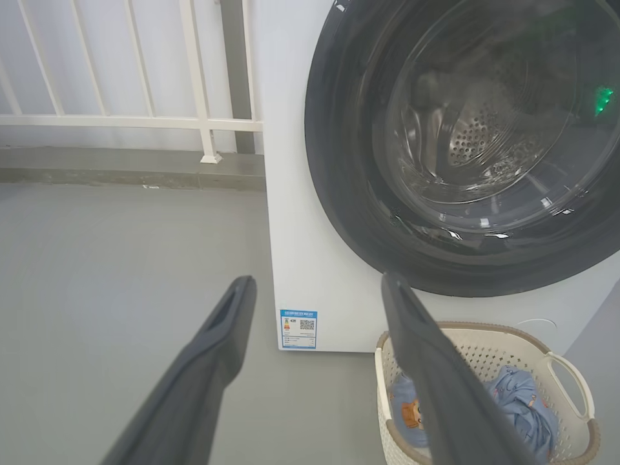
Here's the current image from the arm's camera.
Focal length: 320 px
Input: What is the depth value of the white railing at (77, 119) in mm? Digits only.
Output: 1104
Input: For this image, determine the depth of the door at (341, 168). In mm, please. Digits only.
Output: 387
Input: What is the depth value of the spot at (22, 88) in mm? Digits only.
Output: 1050
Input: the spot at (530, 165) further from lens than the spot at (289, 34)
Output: yes
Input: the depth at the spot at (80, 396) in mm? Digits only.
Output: 556
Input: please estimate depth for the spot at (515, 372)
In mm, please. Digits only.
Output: 477
